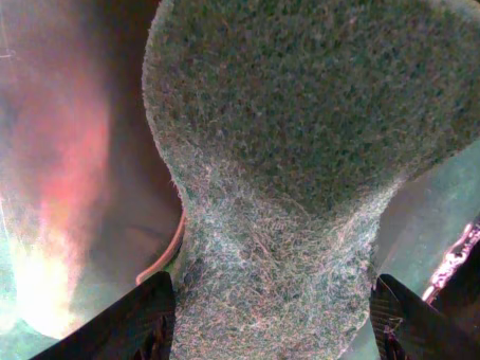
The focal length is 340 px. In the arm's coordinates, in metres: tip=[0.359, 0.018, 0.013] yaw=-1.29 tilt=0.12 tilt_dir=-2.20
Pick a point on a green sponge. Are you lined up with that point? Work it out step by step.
Green sponge: at (301, 138)
Going straight down, the gripper lands at: (266, 290)
Offset right in the picture ≈ 0.008 m
Offset up in the picture ≈ 0.046 m
Picture right, in the arm's axes = (cos(yaw), sin(yaw)) = (cos(-1.29), sin(-1.29)) = (0.277, -0.961)
Picture up, in the arm's axes = (-sin(yaw), cos(yaw)) = (0.961, 0.277)
Move = offset right × picture right + offset up × picture up = 0.008 × (0.277, -0.961) + 0.046 × (0.961, 0.277) = (0.046, 0.005) m
Target = tip + move = (0.359, 0.018) + (0.046, 0.005) = (0.405, 0.023) m
Length of the move = √(0.046² + 0.005²) = 0.046 m
Lined up (within 0.02 m)? 0.046 ≥ 0.02, so no
